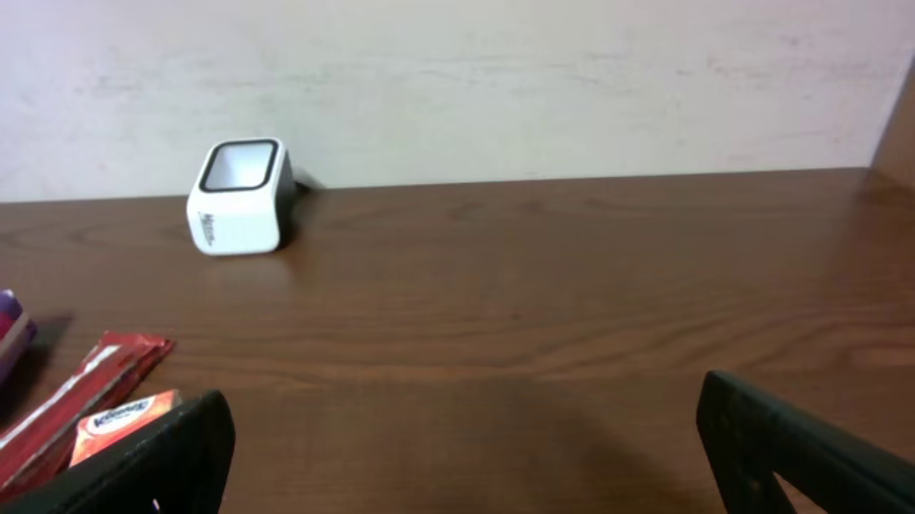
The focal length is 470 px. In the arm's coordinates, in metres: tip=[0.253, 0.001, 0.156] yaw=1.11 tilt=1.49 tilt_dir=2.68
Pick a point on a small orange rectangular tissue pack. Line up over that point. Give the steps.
Small orange rectangular tissue pack: at (109, 426)
Going straight down, the gripper lands: below the picture
Error right in the picture ~ -0.202 m
Error up in the picture ~ 0.114 m
Picture right, in the arm's axes = (cos(yaw), sin(yaw)) = (cos(1.11), sin(1.11)) = (0.445, 0.896)
Picture up, in the arm's axes = (-sin(yaw), cos(yaw)) = (-0.896, 0.445)
Move = error right * picture right + error up * picture up = -0.202 * (0.445, 0.896) + 0.114 * (-0.896, 0.445) = (-0.192, -0.130) m
Goal = tip + move = (0.253, 0.001) + (-0.192, -0.130) = (0.061, -0.129) m
Distance to move = sqrt((-0.192)**2 + (-0.130)**2) = 0.232 m
Lined up already (within 0.02 m)? 0.232 >= 0.02, so no
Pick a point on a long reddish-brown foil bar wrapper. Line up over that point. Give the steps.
Long reddish-brown foil bar wrapper: at (36, 443)
Going straight down, the gripper lands: below the picture
Error right in the picture ~ -0.244 m
Error up in the picture ~ 0.110 m
Picture right, in the arm's axes = (cos(yaw), sin(yaw)) = (cos(1.11), sin(1.11)) = (0.445, 0.896)
Picture up, in the arm's axes = (-sin(yaw), cos(yaw)) = (-0.896, 0.445)
Move = error right * picture right + error up * picture up = -0.244 * (0.445, 0.896) + 0.110 * (-0.896, 0.445) = (-0.207, -0.170) m
Goal = tip + move = (0.253, 0.001) + (-0.207, -0.170) = (0.046, -0.169) m
Distance to move = sqrt((-0.207)**2 + (-0.170)**2) = 0.268 m
Lined up already (within 0.02 m)? 0.268 >= 0.02, so no
